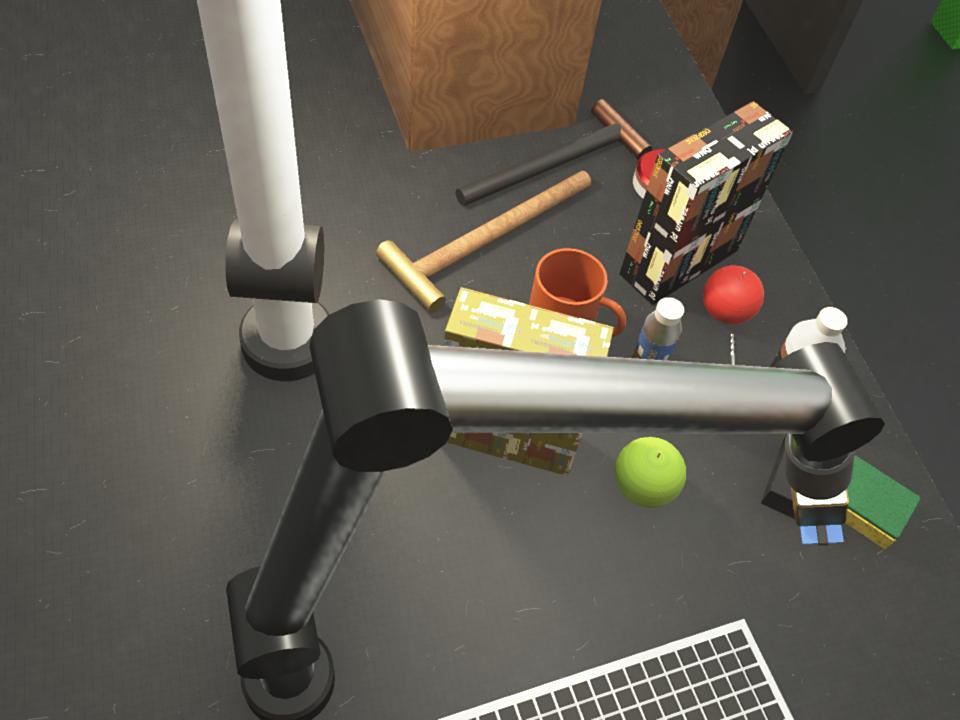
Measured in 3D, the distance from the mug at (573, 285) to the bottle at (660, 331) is 14.4 centimetres.
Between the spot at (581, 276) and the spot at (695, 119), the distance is 41.6 centimetres.
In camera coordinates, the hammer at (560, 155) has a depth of 132.2 centimetres.
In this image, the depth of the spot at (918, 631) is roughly 99.8 centimetres.
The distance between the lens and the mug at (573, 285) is 118.2 centimetres.
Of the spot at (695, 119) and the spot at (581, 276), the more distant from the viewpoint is the spot at (695, 119).
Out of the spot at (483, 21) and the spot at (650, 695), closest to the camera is the spot at (650, 695).
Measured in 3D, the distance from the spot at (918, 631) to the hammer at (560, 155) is 74.0 centimetres.
